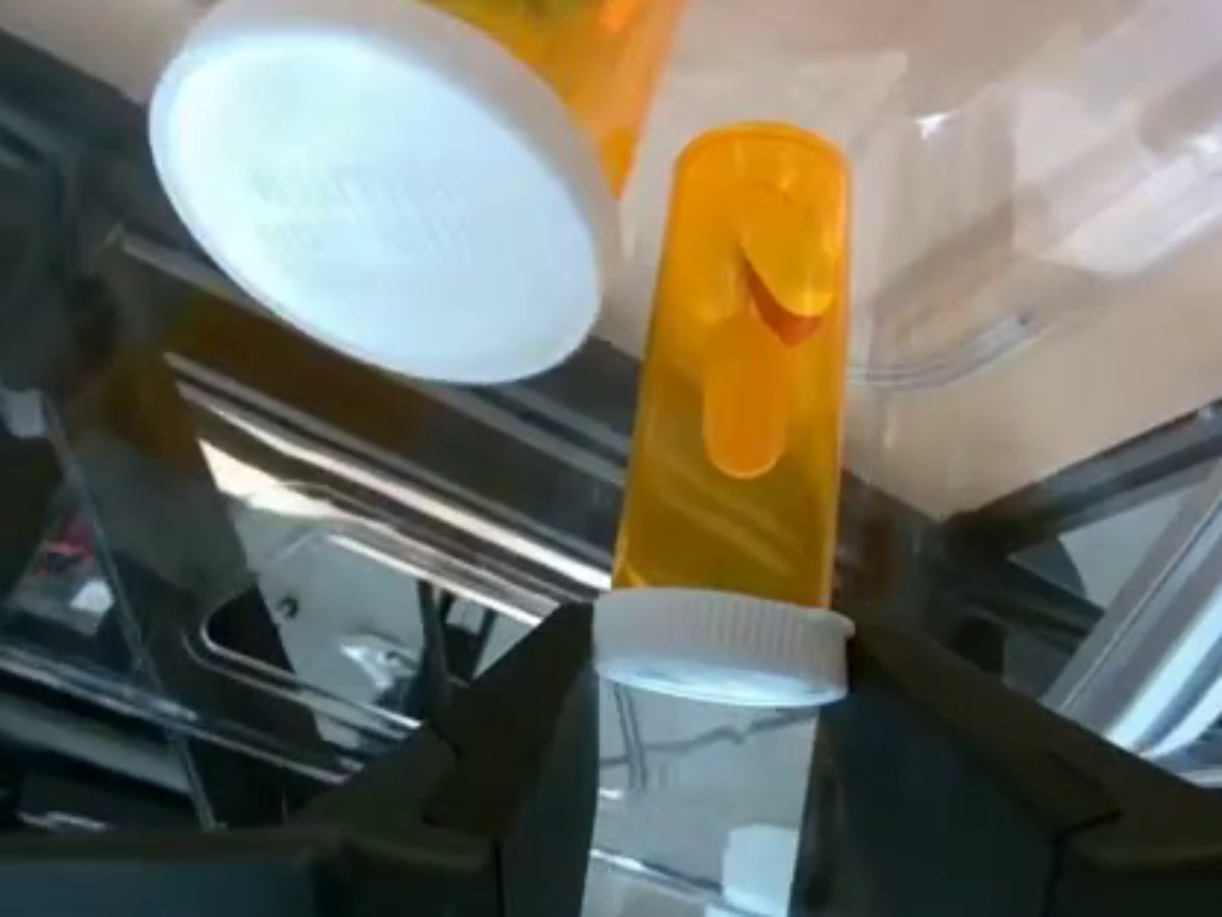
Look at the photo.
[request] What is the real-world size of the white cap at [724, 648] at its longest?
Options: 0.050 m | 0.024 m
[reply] 0.024 m
